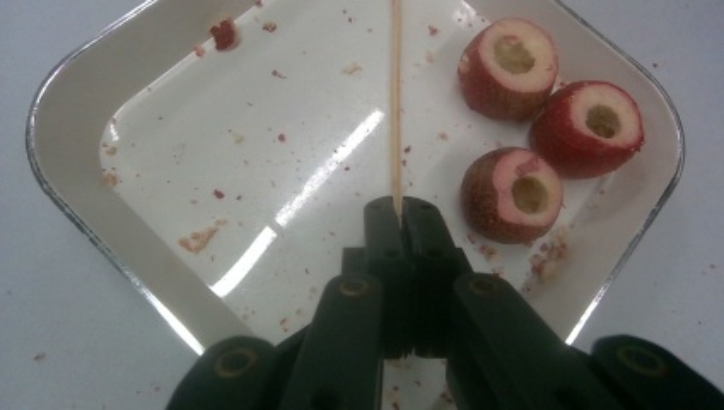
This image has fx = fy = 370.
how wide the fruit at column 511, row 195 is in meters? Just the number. 0.028
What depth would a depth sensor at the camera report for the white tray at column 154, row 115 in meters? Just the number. 0.115
